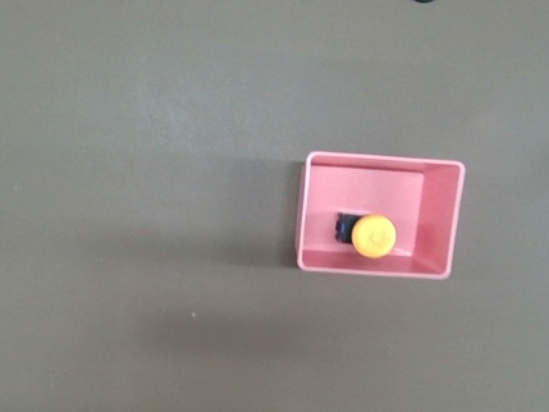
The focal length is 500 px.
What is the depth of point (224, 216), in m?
0.523
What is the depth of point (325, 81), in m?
0.498
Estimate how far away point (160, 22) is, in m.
0.488
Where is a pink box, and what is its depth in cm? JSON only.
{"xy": [417, 191], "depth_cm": 51.6}
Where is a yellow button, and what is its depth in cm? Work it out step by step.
Location: (375, 234)
Edges: (352, 236), (396, 236)
Size in pixels = 396 - 352 = 44 px
Actual size: about 3.9 cm
Depth = focal length * actual size / size in pixels = 500 * 3.9 / 44 = 44.3 cm
